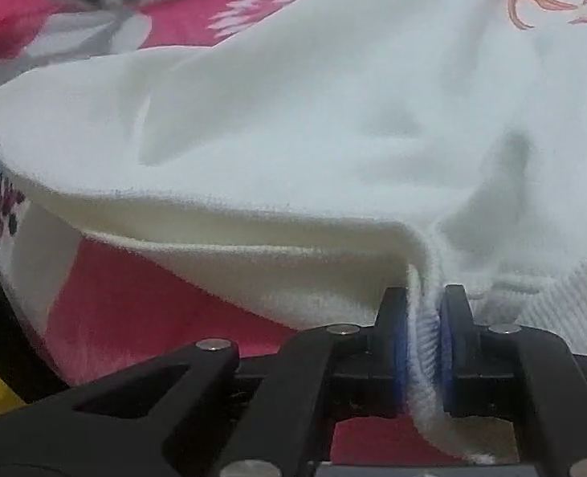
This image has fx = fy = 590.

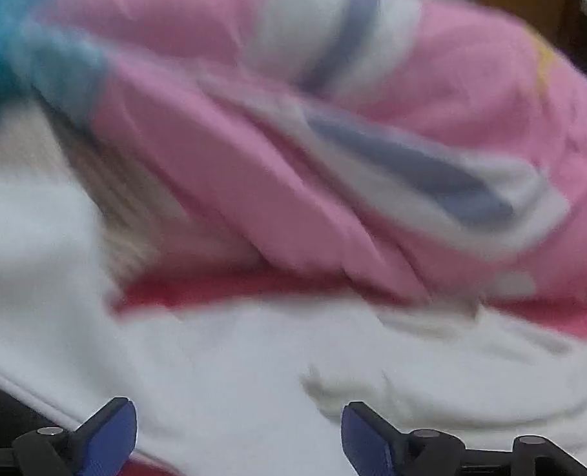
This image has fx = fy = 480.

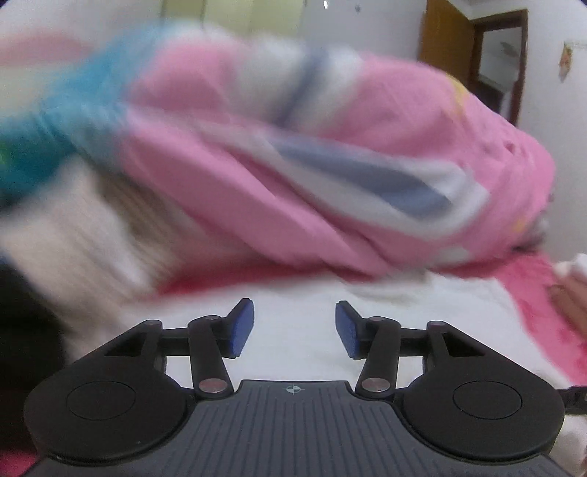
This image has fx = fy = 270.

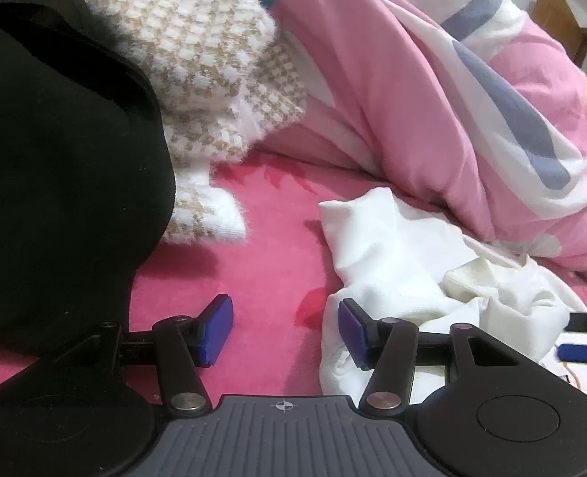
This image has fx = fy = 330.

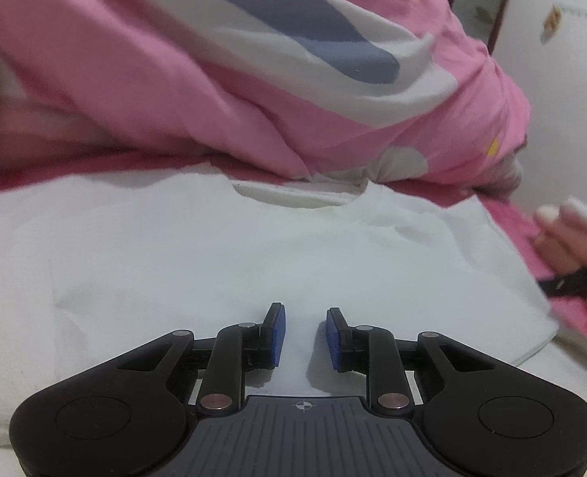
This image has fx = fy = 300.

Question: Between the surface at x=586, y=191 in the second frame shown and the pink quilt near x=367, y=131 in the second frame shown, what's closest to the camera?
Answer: Going with the pink quilt near x=367, y=131 in the second frame shown.

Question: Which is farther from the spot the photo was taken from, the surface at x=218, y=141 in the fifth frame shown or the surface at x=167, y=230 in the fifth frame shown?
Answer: Probably the surface at x=218, y=141 in the fifth frame shown.

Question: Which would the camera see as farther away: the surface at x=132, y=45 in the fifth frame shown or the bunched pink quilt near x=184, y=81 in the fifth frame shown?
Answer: That would be the bunched pink quilt near x=184, y=81 in the fifth frame shown.

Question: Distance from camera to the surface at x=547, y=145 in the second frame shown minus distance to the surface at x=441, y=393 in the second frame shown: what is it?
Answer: 0.099 metres more distance.

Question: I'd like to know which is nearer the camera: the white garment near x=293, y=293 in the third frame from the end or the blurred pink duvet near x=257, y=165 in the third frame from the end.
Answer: The blurred pink duvet is nearer the lens.

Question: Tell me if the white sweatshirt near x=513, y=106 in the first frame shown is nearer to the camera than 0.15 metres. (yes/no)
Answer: No.

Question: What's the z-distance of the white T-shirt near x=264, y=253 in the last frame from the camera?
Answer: Roughly 0.187 metres.

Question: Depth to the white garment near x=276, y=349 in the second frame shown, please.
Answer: It's 0.405 metres away.

